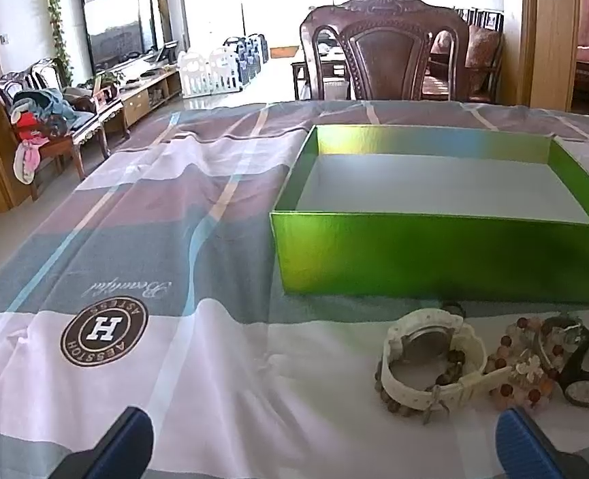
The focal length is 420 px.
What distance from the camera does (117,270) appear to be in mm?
389

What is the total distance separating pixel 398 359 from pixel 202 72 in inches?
195.99

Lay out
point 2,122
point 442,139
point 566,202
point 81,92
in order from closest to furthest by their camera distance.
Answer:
point 566,202
point 442,139
point 2,122
point 81,92

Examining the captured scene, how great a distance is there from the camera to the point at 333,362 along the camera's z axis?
0.869 feet

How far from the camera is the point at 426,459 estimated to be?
0.641 feet

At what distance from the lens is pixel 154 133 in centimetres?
77.6

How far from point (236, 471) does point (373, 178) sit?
351mm

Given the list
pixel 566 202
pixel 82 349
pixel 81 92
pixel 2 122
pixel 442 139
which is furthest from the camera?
pixel 81 92

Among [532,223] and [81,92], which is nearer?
[532,223]

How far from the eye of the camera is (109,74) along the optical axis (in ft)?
11.792

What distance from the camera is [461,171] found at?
44.5 cm

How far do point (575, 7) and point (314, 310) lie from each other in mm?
2438

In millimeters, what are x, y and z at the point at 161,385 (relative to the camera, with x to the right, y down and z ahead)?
(-92, 96, 262)

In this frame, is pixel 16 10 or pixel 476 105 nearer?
pixel 476 105

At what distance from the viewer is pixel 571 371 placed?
0.201m

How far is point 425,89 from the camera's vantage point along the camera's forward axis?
8.460ft

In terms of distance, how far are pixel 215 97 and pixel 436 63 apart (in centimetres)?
268.4

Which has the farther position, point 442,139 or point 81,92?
point 81,92

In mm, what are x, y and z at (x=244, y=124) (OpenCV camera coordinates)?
(-93, -211, 743)

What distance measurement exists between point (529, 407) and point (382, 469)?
3.90 inches

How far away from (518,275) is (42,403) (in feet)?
1.197

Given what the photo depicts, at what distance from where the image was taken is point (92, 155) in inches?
128.27

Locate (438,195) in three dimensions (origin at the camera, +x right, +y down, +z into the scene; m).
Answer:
(0.156, -0.050, 0.439)
